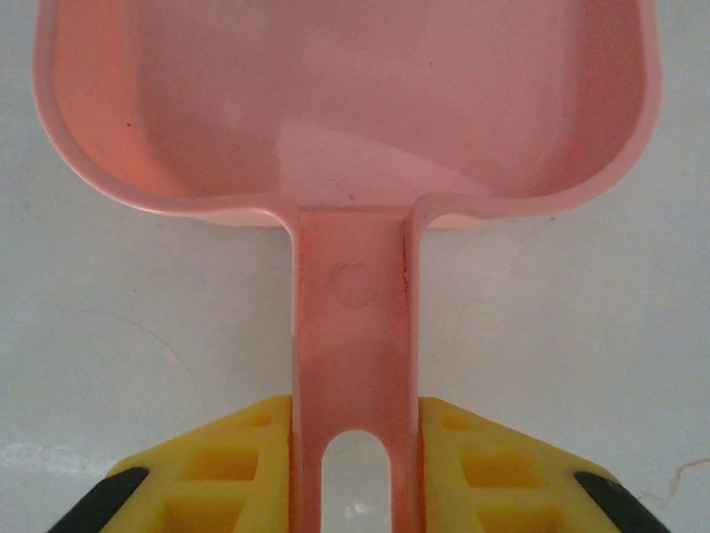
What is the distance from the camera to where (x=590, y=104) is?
11.6 cm

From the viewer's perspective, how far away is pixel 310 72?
12.4 centimetres

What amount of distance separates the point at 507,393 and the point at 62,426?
13.0cm

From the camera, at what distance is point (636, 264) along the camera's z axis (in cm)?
13.4

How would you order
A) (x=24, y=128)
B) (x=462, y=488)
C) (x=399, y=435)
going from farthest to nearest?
(x=24, y=128)
(x=399, y=435)
(x=462, y=488)

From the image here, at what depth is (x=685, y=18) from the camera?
0.432 feet

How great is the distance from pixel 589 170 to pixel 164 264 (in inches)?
4.42

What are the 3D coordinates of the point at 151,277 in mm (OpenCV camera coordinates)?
(-57, 3, 123)

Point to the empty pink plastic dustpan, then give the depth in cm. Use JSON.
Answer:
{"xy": [345, 100], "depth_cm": 12.5}

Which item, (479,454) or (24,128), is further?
(24,128)

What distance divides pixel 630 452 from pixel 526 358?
47mm

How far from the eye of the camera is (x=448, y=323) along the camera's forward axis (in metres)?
0.130

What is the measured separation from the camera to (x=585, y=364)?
0.440ft

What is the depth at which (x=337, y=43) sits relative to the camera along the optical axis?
124mm

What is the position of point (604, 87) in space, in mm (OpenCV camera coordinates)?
(64, -46, 111)

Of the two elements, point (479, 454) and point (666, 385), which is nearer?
point (479, 454)

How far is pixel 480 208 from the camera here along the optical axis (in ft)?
0.277

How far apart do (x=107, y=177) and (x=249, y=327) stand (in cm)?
5.5
